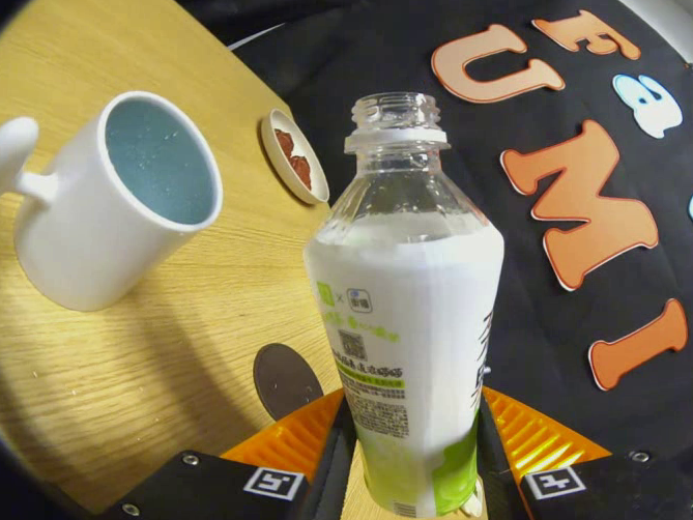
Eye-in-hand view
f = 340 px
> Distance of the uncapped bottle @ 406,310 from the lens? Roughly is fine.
Its depth is about 8 cm.
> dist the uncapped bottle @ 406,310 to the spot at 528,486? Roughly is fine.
Around 6 cm, point to point.
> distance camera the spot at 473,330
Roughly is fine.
Maybe 9 cm.
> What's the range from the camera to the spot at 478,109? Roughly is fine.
Estimated at 64 cm.
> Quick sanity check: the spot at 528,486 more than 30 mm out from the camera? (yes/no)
yes
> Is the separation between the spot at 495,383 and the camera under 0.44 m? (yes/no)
no
